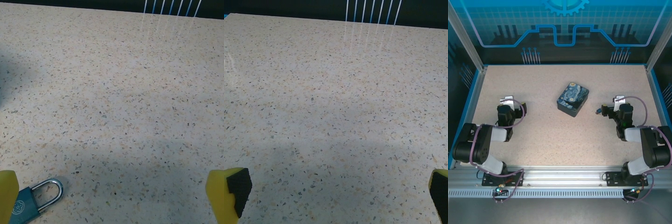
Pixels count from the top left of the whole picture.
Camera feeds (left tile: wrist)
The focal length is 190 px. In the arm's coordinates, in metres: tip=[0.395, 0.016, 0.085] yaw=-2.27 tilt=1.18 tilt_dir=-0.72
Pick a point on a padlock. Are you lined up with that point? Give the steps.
Padlock: pixel (33, 202)
Going straight down, the gripper lands at: (105, 216)
Error right in the image ~ -0.056 m
Error up in the image ~ 0.006 m
Image right, in the arm's axes = (cos(yaw), sin(yaw)) = (cos(-2.27), sin(-2.27)) = (-0.644, -0.765)
Image up, in the arm's axes = (-sin(yaw), cos(yaw)) = (0.765, -0.644)
Move = error right * image right + error up * image up = -0.056 * (-0.644, -0.765) + 0.006 * (0.765, -0.644) = (0.041, 0.039) m
Goal = tip + move = (0.395, 0.016) + (0.041, 0.039) = (0.436, 0.055) m
Length of the move = sqrt(0.041**2 + 0.039**2) = 0.057 m
Lined up (within 0.02 m)? 0.057 >= 0.02, so no
